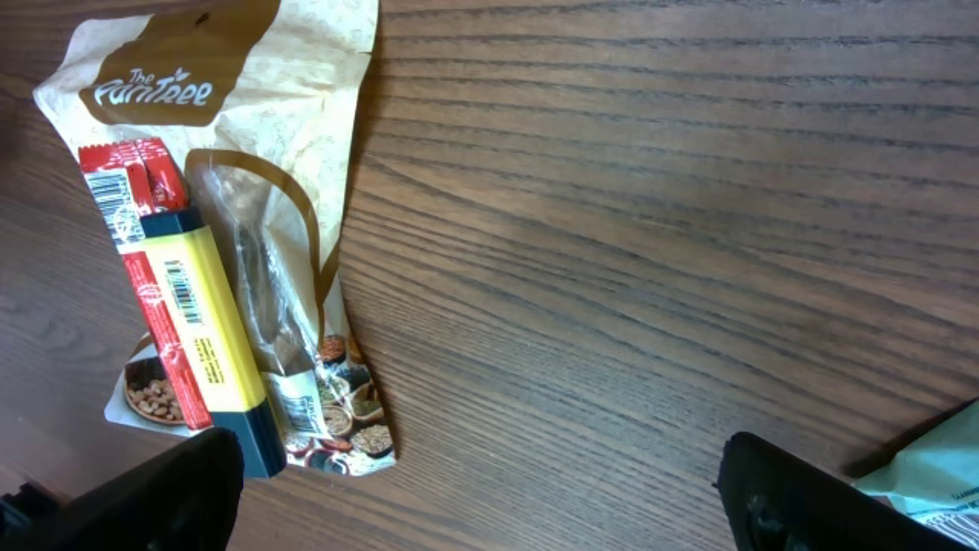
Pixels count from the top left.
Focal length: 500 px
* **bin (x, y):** no bin in view
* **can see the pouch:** yep
